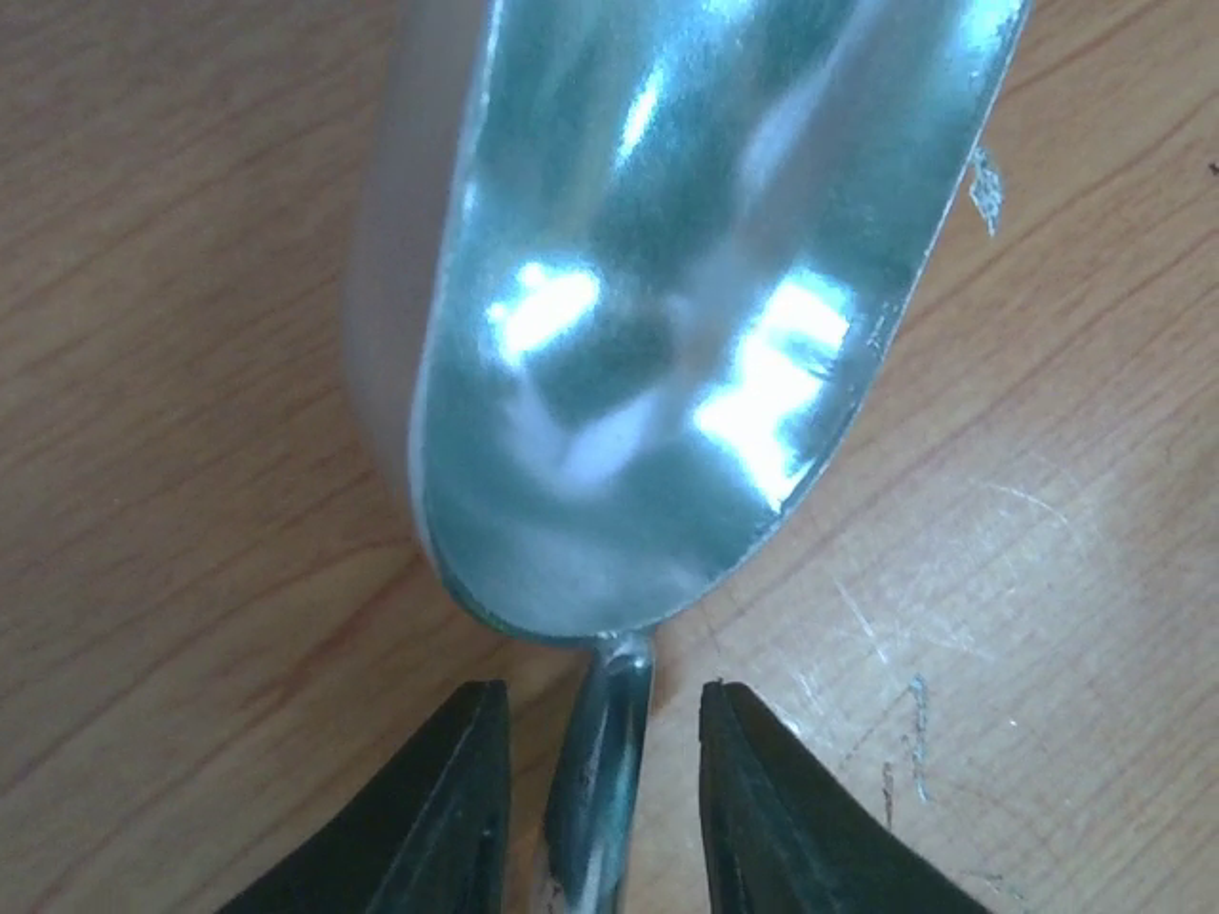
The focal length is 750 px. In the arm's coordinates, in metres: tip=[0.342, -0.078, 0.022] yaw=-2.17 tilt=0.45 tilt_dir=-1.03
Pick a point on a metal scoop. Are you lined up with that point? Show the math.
Metal scoop: at (650, 227)
Going straight down, the gripper lands at: (601, 717)
Gap right in the picture ≈ 0.006 m
Gap up in the picture ≈ 0.066 m
Picture right, in the arm's axes = (cos(yaw), sin(yaw)) = (cos(-2.17), sin(-2.17)) = (-0.564, -0.826)
Picture up, in the arm's axes = (-sin(yaw), cos(yaw)) = (0.826, -0.564)
Move = gap right × picture right + gap up × picture up = 0.006 × (-0.564, -0.826) + 0.066 × (0.826, -0.564) = (0.051, -0.042) m
Target = tip + move = (0.342, -0.078) + (0.051, -0.042) = (0.393, -0.120) m
Distance to move = √(0.051² + (-0.042)²) = 0.066 m
Lined up (within 0.02 m)? 0.066 ≥ 0.02, so no
